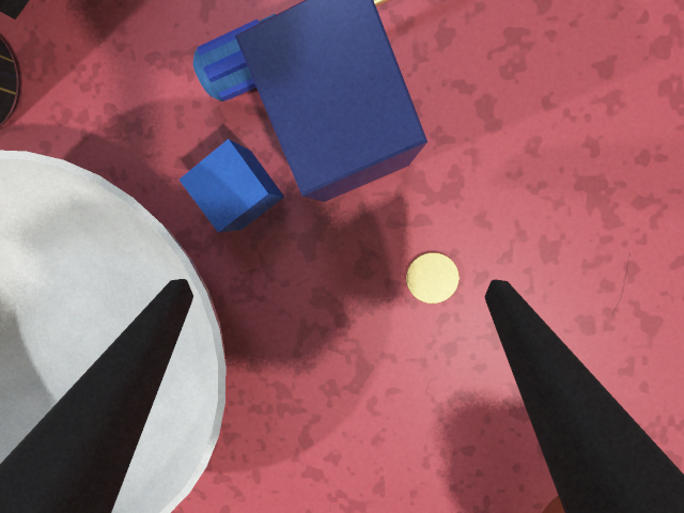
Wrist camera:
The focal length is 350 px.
Could you check which is nearer to the camera, the spot at (248, 33) or the coin near (432, 277)? Reply in plain English. -> The nearer to the camera, of the spot at (248, 33) and the coin near (432, 277), is the spot at (248, 33).
Work out which of the cube near (231, 187) and the block near (333, 94) is closer to the camera. Reply in plain English. -> Comparing how far the cube near (231, 187) and the block near (333, 94) are from the camera, the nearer is the block.
Compute the depth difference, the spot at (45, 42) minus the screwdriver near (227, 64). A rough figure will do. Reply in plain English. -> With the screwdriver near (227, 64) set to zero depth, the spot at (45, 42) sits at 3 cm.
what is distance of the spot at (649, 299) to the camera
A rough figure will do. Reply in plain English. -> The spot at (649, 299) sits 16 cm from the camera.
How far does the camera sit from the bowl near (84, 302)? A rough figure will do. Reply in plain English. -> Measured from the camera, the bowl near (84, 302) is 18 cm away.
So how far is the screwdriver near (227, 64) from the block near (333, 94)? A rough figure will do. Reply in plain English. -> The distance from the screwdriver near (227, 64) to the block near (333, 94) is 6 cm.
